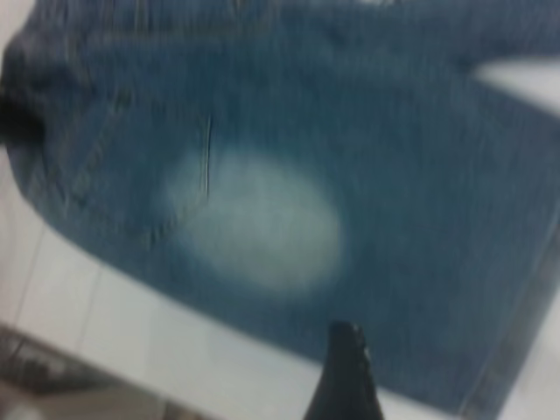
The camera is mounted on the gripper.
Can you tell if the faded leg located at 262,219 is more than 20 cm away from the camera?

yes

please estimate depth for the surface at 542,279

approx. 30.3 cm

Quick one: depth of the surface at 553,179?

approx. 30.9 cm

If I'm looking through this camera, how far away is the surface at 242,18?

approx. 43.9 cm

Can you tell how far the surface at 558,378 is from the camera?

approx. 29.3 cm

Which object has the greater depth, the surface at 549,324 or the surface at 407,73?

the surface at 407,73

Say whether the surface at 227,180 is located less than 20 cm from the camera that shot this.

no

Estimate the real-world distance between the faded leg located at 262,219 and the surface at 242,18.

approx. 17.1 cm

